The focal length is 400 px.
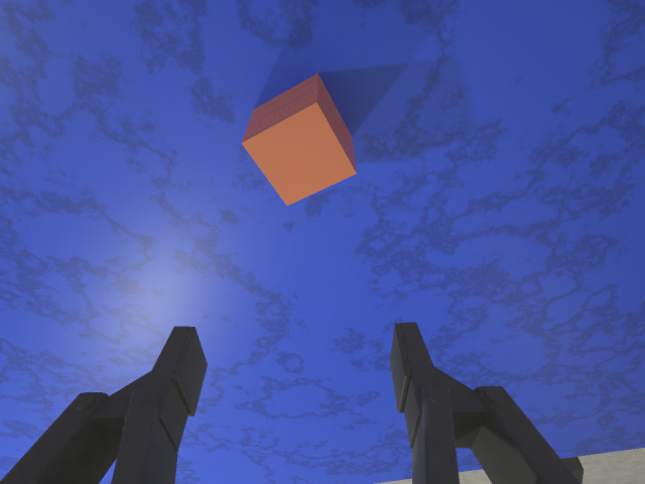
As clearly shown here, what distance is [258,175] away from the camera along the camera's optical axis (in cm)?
26.9

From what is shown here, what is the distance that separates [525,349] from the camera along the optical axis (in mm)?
396

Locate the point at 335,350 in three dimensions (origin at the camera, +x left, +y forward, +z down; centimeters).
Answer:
(-1.3, 39.7, 10.8)

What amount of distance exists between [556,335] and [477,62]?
284 millimetres

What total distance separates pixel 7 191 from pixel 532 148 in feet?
1.173

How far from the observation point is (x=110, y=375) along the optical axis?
1.404 feet

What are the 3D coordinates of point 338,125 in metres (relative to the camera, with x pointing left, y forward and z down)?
(-0.009, 0.221, -0.065)

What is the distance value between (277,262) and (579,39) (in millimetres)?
241

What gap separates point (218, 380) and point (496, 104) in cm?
37.5

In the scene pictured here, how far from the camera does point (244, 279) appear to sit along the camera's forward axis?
0.334m

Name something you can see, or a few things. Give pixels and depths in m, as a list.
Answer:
- block (300, 141): 0.205 m

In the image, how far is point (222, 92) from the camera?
0.233m

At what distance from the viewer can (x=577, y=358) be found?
15.96 inches

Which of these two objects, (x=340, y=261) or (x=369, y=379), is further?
(x=369, y=379)

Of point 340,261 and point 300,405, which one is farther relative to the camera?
point 300,405

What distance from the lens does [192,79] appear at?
22.9 centimetres

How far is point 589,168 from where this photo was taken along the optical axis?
26.5cm

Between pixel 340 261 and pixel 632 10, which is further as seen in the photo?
pixel 340 261
